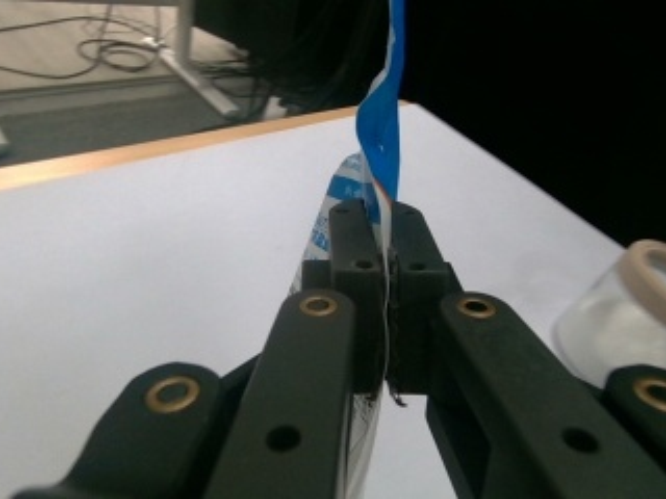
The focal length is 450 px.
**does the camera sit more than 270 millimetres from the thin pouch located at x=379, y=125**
No.

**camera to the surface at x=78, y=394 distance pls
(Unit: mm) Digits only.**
222

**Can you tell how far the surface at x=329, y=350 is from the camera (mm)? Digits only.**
67

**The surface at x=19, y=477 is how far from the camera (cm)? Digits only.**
19.2

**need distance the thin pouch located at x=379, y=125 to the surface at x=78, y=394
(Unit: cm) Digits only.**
20.1

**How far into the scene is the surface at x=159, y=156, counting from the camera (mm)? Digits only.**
376

